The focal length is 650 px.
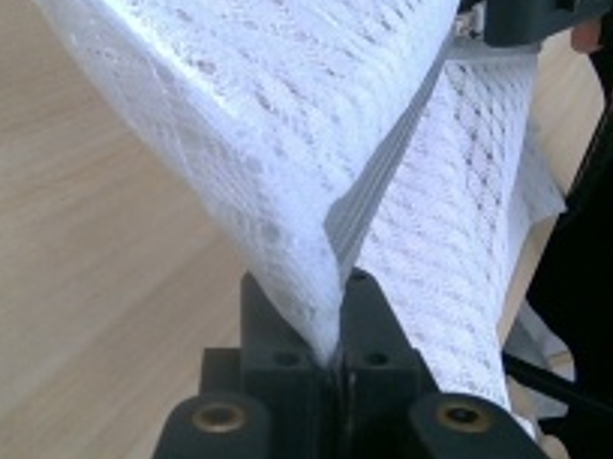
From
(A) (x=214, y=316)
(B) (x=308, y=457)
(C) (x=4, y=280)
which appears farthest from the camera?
(A) (x=214, y=316)

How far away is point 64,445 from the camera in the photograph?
122 mm

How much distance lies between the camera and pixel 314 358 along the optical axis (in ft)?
0.28

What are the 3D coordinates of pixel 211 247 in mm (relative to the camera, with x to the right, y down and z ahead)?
(-25, 5, 171)

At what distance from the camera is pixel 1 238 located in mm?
127

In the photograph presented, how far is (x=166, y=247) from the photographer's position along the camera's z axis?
0.16 m

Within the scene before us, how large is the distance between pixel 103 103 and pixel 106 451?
0.273 ft

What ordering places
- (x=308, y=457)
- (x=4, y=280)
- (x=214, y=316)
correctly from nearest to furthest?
(x=308, y=457), (x=4, y=280), (x=214, y=316)

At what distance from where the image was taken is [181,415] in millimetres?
71

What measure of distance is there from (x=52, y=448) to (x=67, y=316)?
2.7cm

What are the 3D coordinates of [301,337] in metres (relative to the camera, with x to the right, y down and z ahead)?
(-0.001, 0.015, 0.088)

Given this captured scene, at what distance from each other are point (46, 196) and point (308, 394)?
86 millimetres

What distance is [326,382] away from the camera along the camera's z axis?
85 millimetres

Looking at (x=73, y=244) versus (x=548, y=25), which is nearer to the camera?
(x=73, y=244)

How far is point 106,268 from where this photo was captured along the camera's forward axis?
0.472 feet

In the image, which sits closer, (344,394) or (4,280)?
(344,394)

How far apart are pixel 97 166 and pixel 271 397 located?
92 mm

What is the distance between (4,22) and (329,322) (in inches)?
4.22

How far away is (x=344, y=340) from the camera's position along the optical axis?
86 mm

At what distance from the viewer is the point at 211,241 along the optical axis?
0.565ft

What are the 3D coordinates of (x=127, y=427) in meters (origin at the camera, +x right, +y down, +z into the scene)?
(-0.038, 0.043, 0.135)

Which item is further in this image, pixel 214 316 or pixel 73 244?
pixel 214 316
